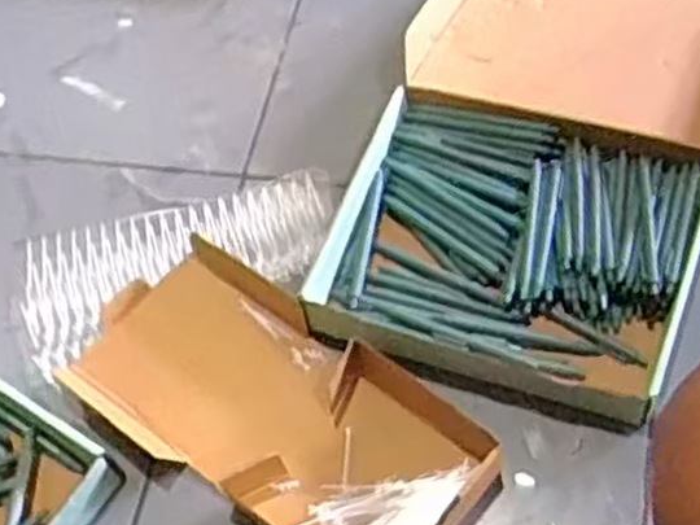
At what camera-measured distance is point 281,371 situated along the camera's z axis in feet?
2.66

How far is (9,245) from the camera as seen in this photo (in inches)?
36.25

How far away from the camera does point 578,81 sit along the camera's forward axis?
0.90 metres

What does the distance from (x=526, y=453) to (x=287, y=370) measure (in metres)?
0.21

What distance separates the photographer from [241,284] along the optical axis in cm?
85.0

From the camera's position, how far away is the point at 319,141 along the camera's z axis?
92.9 centimetres

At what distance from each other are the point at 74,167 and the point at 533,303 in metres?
0.47

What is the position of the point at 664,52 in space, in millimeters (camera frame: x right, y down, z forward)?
(288, -190, 892)

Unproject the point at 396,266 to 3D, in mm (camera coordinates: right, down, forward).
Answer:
(41, 4, 845)

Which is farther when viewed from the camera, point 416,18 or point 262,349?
point 416,18

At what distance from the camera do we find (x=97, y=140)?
98.7 centimetres

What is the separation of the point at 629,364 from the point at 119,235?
48.3cm

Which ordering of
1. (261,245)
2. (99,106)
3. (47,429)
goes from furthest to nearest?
(99,106) → (261,245) → (47,429)

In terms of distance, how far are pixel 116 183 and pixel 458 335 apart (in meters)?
0.38

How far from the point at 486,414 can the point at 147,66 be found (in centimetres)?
52.8

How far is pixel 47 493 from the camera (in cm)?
77.5

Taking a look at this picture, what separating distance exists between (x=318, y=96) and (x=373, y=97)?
0.06 meters

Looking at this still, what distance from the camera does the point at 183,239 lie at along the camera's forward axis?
3.000 feet

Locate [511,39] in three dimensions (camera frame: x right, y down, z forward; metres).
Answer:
(0.156, -0.212, 0.946)

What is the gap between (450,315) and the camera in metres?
0.80

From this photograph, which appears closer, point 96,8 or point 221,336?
point 221,336

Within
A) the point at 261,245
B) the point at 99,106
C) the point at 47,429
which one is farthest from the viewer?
the point at 99,106

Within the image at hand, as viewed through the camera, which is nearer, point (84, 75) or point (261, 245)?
point (261, 245)
